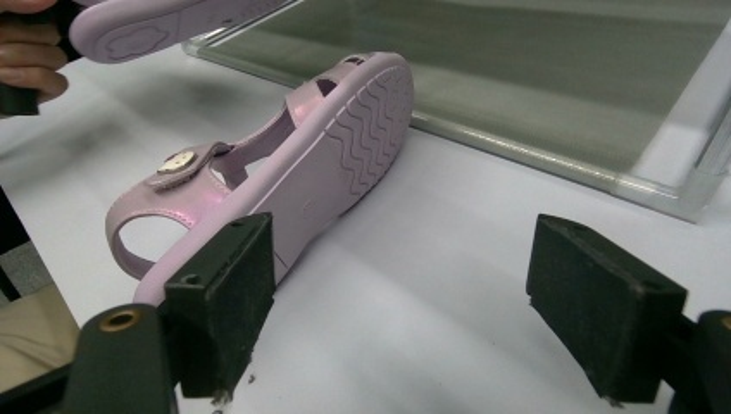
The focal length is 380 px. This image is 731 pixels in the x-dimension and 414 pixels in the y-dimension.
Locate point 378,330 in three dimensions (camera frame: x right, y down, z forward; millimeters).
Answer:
(6, 52, 157)

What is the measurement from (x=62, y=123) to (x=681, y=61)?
0.528 m

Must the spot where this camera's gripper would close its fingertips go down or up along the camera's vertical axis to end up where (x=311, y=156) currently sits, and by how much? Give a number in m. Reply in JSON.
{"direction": "up", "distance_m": 0.028}

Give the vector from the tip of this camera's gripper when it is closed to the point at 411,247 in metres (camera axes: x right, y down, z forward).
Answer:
(0.014, 0.013, 0.071)

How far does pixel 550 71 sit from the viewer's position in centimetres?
26.2

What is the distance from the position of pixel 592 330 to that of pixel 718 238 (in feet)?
0.415

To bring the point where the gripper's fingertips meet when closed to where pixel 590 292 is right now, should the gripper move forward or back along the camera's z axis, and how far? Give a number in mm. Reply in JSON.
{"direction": "back", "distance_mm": 35}

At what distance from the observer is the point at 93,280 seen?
8.33 inches

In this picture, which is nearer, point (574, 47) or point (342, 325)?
point (342, 325)

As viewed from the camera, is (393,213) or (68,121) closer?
(393,213)

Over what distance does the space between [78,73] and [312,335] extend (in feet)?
1.684

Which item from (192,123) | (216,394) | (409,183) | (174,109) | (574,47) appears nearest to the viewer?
(216,394)

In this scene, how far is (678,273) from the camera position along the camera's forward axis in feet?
0.486

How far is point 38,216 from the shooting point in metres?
0.268

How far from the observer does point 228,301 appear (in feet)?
0.233

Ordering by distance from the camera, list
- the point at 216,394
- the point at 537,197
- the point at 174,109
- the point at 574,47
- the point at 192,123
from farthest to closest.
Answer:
the point at 174,109, the point at 192,123, the point at 574,47, the point at 537,197, the point at 216,394

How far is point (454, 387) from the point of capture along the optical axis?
0.446ft

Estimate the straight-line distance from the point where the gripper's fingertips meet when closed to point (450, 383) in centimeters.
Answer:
6.7

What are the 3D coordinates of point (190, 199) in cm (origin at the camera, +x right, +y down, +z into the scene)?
(-7.0, -0.3, 15.0)

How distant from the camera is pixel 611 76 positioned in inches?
9.59

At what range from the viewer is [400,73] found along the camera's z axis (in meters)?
0.193

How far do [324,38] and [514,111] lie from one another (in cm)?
22.7

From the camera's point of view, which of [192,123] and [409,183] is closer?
[409,183]

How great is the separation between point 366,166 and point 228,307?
0.435 feet

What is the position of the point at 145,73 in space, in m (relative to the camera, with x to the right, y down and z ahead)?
(-0.250, -0.152, 0.425)

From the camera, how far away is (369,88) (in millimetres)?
172

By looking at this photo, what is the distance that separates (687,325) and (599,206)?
126 mm
